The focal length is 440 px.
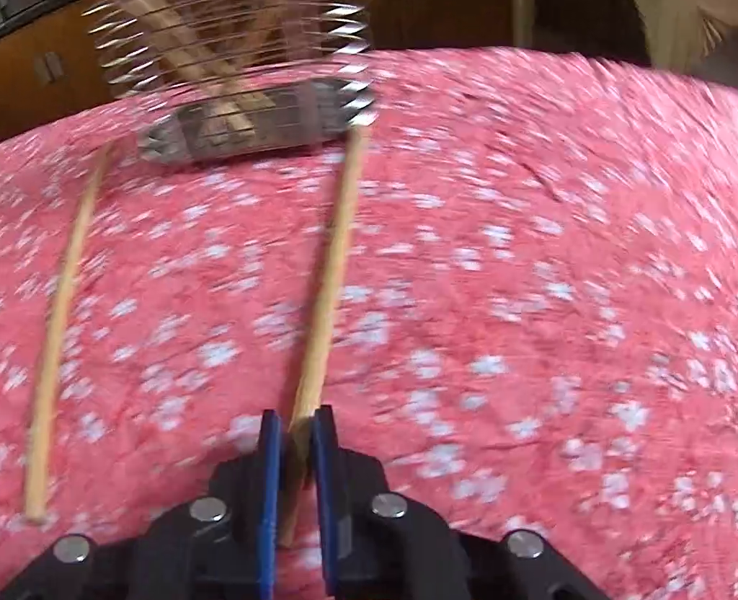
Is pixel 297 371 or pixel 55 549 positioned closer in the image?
pixel 55 549

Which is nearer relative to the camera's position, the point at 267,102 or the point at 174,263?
the point at 174,263

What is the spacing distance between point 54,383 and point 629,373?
0.698 feet

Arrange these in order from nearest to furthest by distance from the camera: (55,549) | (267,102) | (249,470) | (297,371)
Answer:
(55,549) → (249,470) → (297,371) → (267,102)

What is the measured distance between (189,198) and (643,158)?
26.7 centimetres

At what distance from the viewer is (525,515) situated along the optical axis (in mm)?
107

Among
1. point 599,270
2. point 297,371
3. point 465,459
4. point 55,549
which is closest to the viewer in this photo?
point 55,549

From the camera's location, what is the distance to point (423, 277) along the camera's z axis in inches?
6.57

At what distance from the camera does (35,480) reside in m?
0.11

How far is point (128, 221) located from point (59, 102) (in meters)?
1.48

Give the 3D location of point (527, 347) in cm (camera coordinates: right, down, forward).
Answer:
(5.4, 1.5, 14.4)

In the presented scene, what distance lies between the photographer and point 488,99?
27.1cm

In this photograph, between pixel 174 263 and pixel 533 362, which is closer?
pixel 533 362

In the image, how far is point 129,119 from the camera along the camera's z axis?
30.0 centimetres

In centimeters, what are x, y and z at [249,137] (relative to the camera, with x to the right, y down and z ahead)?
(-6.3, -9.0, 22.5)

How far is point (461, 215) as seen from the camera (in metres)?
0.19

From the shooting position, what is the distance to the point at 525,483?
0.372ft

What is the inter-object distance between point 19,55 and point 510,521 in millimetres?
1714

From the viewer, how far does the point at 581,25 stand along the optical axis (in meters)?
1.06

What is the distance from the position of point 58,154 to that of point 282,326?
281 millimetres

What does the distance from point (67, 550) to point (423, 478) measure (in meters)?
0.09

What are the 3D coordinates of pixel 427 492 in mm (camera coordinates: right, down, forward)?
(18, 52, 114)

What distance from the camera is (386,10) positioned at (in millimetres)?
1136
